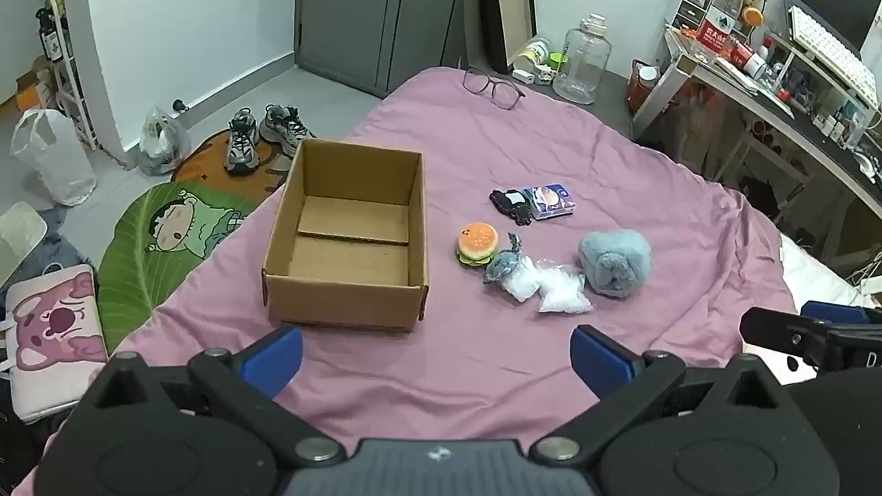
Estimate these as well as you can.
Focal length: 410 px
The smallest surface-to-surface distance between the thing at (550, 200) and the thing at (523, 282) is 12 centimeters.
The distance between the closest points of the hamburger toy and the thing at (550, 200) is 10 centimeters.
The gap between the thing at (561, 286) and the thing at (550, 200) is 9 centimeters.
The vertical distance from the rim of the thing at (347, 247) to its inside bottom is 9 centimeters.
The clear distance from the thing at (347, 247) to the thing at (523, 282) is 10 centimeters.
